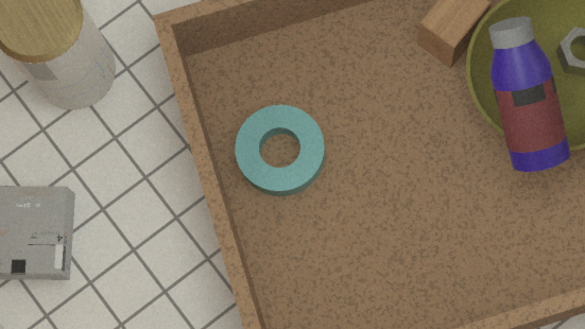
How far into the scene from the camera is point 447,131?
0.964 meters

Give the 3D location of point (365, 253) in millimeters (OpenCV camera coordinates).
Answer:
(56, 68, 945)

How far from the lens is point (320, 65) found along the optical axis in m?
0.984

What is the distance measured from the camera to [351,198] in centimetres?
95.6

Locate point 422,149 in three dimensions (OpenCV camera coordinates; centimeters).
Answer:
(10.1, -1.2, 96.2)

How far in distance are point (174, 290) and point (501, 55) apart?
1.007ft

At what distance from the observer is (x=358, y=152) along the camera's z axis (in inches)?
37.98

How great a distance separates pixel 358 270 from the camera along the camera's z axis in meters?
0.942

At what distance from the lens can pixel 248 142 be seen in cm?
95.3

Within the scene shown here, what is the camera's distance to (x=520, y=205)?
3.104 feet

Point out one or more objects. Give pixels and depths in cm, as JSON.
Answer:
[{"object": "box", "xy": [14, 232], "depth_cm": 94.0}, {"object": "can", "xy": [53, 41], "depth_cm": 87.6}]

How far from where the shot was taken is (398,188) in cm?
95.6

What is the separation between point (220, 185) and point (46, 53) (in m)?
0.156

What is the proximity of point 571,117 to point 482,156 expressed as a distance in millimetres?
76
